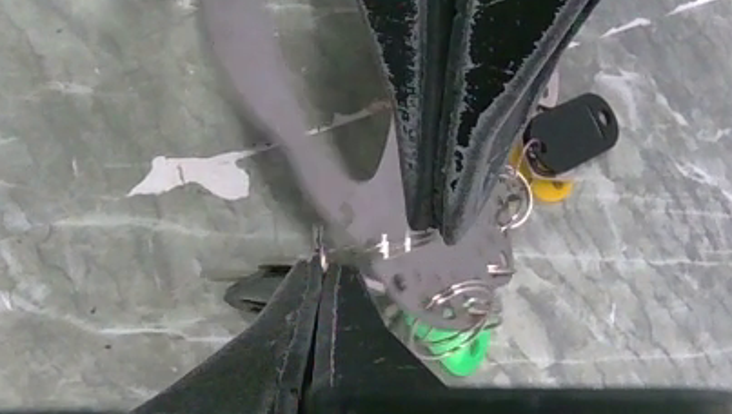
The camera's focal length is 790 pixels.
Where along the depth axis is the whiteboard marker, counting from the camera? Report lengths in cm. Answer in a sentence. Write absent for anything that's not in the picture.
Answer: absent
